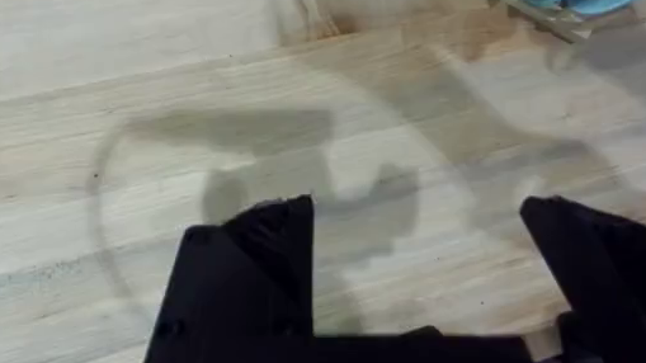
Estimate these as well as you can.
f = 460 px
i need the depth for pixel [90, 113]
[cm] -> Estimated at 38.3 cm.
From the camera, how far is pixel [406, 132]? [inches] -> Looks like 17.2 in.
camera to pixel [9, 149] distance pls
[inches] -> It's 14.7 in away.
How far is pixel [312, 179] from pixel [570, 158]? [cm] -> Around 26.6 cm, point to point.
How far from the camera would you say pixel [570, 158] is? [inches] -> Its depth is about 18.6 in.
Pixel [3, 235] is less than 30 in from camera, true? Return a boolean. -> True
